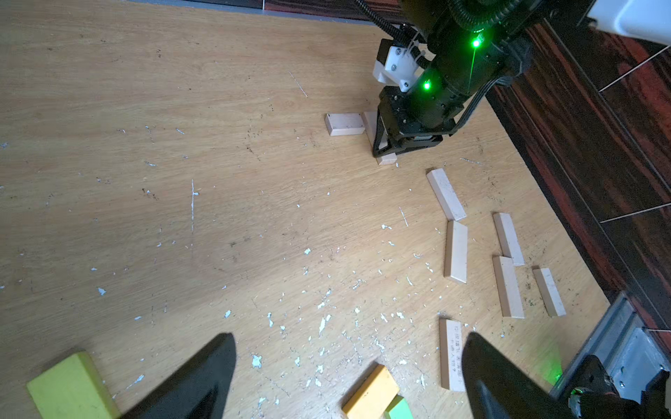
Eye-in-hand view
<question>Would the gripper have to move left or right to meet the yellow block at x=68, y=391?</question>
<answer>Left</answer>
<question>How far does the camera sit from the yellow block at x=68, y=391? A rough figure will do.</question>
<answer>18 cm</answer>
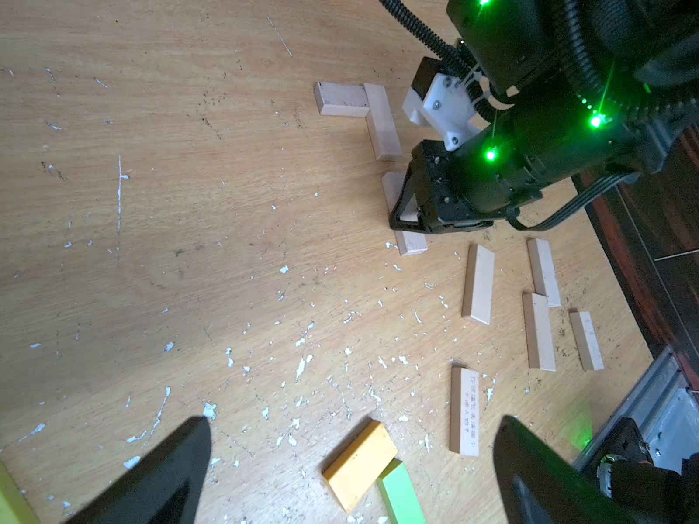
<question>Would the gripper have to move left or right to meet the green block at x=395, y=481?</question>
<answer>Right</answer>
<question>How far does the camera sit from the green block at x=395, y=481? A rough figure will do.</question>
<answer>25 cm</answer>
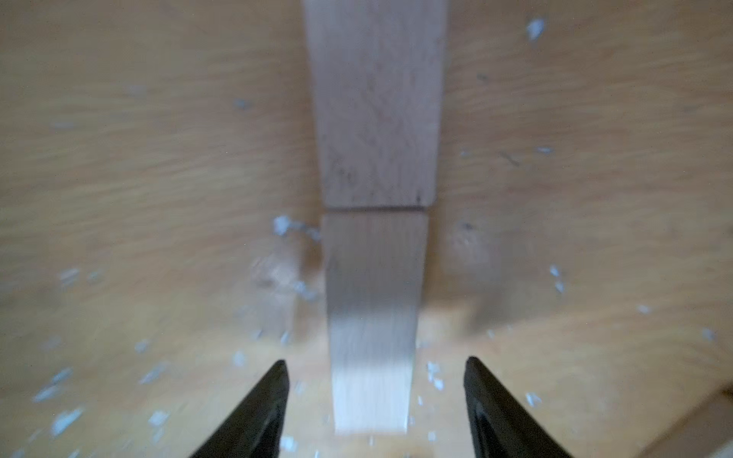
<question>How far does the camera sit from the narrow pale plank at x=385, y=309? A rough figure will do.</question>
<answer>8 cm</answer>
